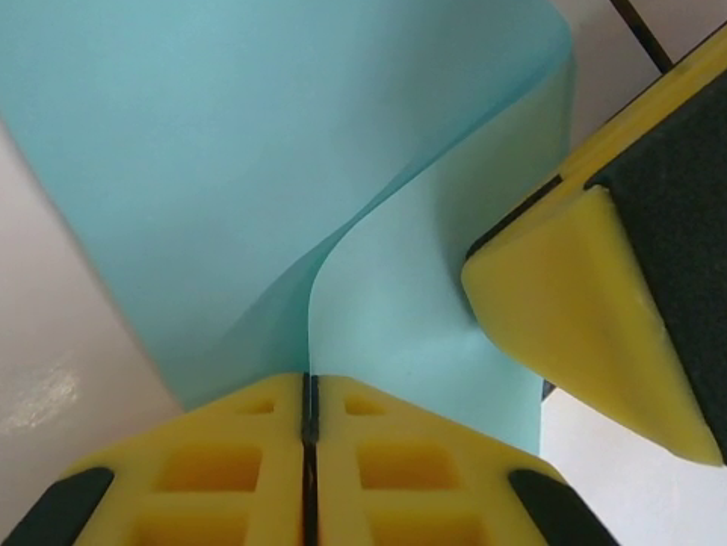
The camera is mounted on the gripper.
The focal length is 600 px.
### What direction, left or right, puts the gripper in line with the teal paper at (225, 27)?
Left.

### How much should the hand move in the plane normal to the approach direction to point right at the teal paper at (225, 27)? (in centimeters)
Left by 1.5 cm, up by 5.1 cm.

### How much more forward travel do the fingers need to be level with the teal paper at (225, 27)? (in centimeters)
3.4 cm.

